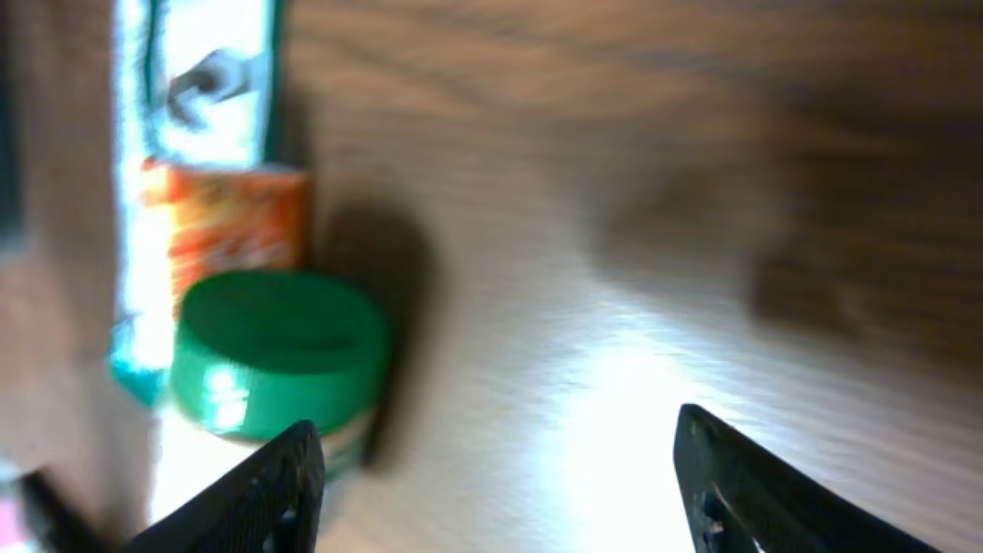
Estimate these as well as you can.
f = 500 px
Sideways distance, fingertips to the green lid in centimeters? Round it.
Should be 6 centimeters left.
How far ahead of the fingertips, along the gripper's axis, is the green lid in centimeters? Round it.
Approx. 6 centimeters.
